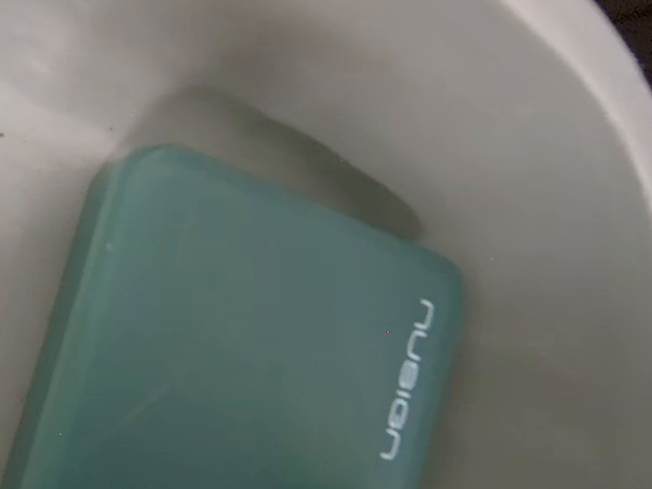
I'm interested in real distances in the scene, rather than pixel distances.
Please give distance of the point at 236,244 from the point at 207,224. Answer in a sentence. As the crow flies, the point at 236,244 to the point at 207,224 is 6mm.
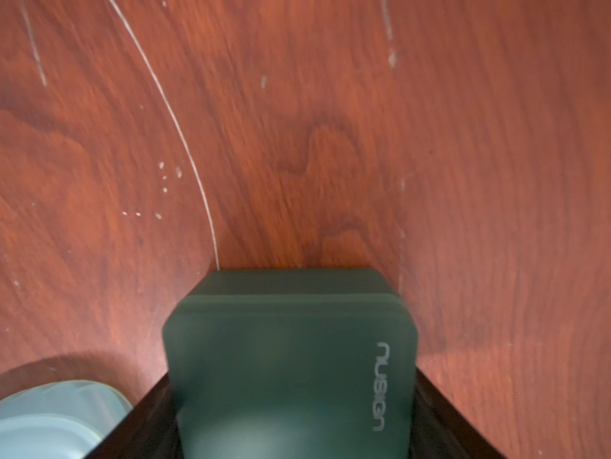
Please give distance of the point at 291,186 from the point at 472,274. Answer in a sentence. As the crow flies, the point at 291,186 to the point at 472,274 is 71mm.
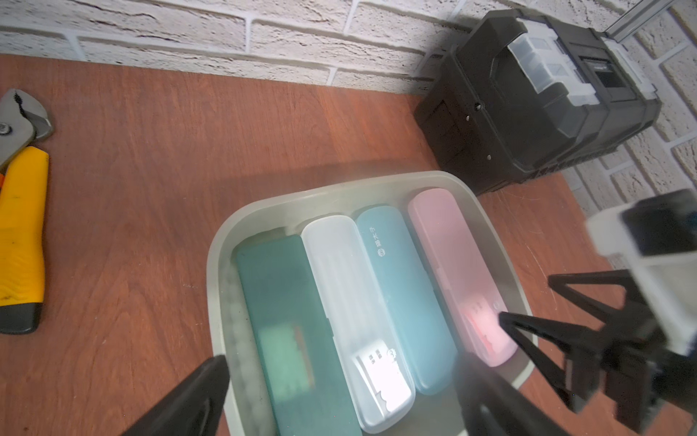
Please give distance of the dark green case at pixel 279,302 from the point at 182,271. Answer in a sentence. As the crow flies, the dark green case at pixel 279,302 to the point at 182,271 is 103mm.
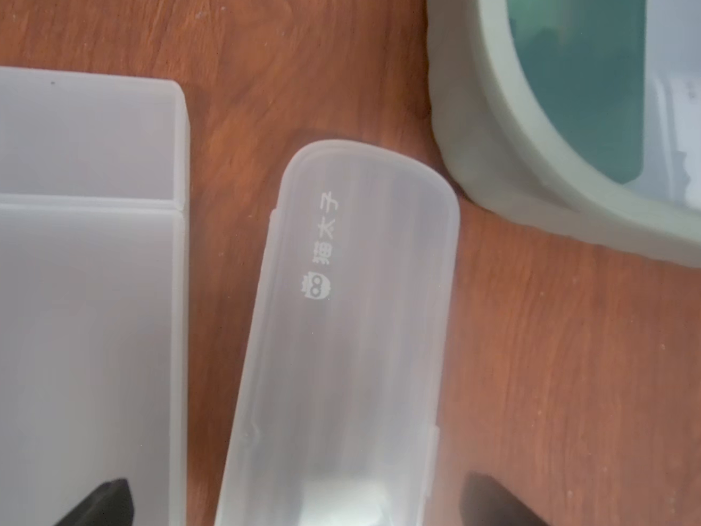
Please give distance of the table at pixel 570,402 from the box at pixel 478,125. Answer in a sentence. As the crow flies, the table at pixel 570,402 to the box at pixel 478,125 is 130mm.
